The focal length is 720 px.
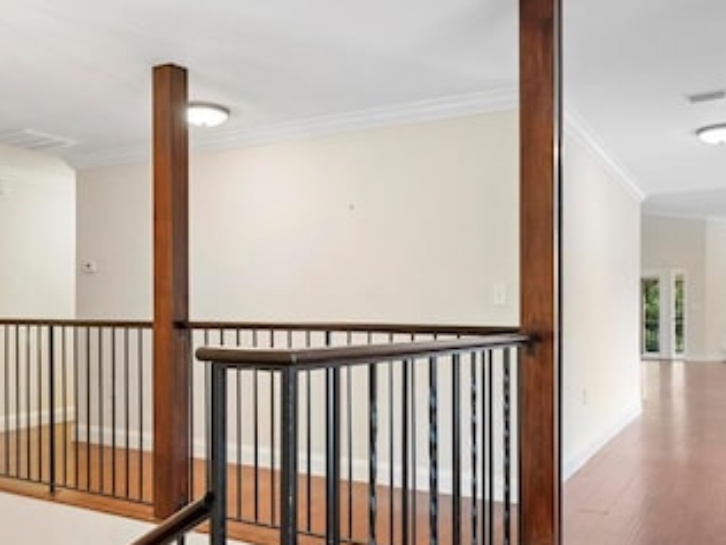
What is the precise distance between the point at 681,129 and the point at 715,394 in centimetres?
474

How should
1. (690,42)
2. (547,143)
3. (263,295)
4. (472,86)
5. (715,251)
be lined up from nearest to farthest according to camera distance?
(547,143) < (690,42) < (472,86) < (263,295) < (715,251)

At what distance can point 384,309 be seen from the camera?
15.0ft

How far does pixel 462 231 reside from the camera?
14.1ft

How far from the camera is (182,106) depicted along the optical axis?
12.6ft

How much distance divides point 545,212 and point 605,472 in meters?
2.73

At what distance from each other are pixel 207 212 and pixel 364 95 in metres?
1.66

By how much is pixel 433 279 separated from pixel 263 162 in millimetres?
1544

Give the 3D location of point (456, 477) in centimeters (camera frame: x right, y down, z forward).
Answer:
(29, 65, 223)

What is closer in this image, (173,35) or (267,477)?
(173,35)

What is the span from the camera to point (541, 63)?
271 cm

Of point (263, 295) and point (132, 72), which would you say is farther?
point (263, 295)

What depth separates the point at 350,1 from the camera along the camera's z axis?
9.80 feet

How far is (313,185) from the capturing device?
487 centimetres

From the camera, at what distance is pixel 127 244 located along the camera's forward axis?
223 inches

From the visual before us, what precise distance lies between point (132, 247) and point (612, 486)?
3879 mm

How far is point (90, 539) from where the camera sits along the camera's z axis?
397cm

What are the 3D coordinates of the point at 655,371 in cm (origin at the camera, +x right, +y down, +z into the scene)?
(460, 157, 1121)

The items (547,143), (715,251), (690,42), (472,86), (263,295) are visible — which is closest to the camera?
(547,143)

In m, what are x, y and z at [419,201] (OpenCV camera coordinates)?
(0.34, -0.43, 4.46)

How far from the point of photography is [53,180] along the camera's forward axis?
7152 millimetres

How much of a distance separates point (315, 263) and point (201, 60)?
5.12ft

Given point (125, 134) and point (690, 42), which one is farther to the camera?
point (125, 134)
